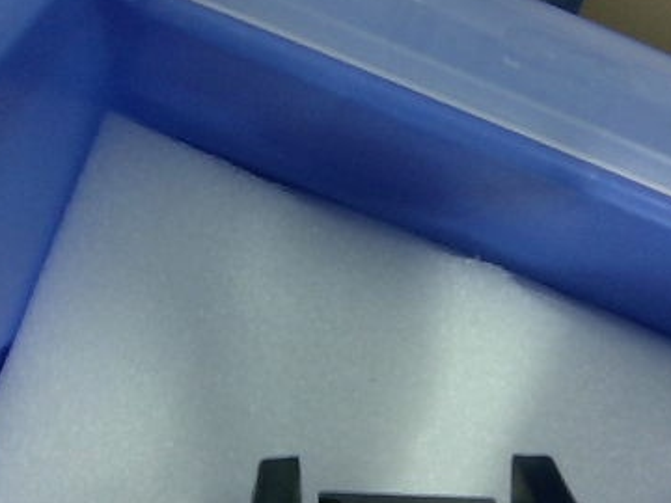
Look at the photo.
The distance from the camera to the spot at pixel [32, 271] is 17.8 centimeters.
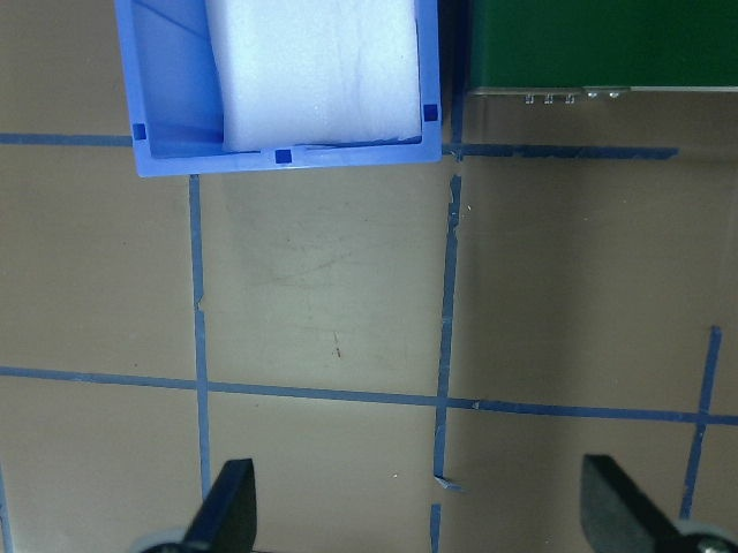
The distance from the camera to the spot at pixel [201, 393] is 54.1 centimeters.
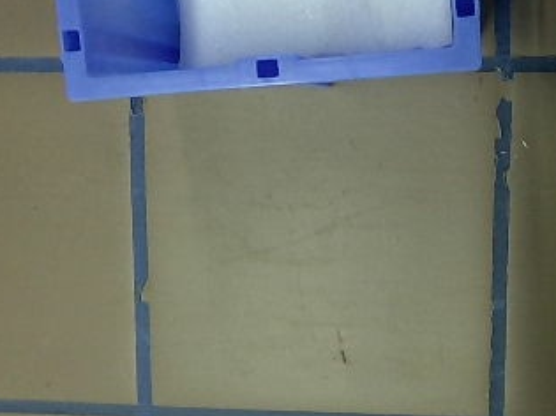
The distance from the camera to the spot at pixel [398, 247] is 52.7 centimeters.
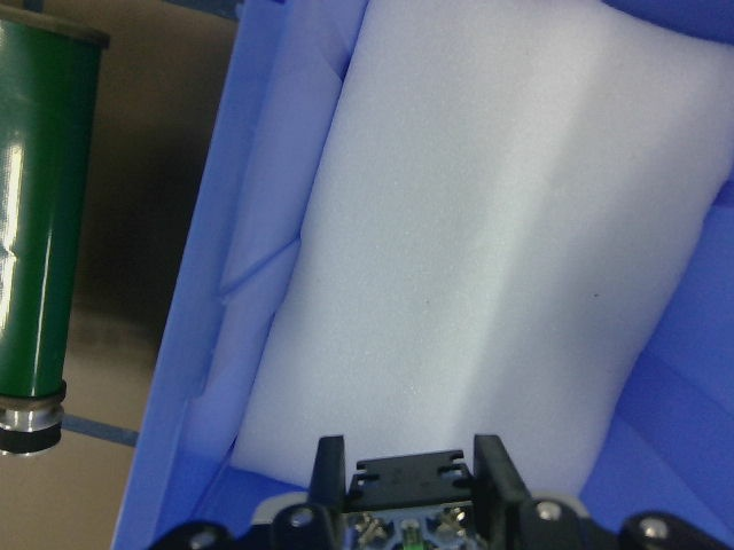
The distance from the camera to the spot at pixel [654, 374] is 24.8 centimeters.
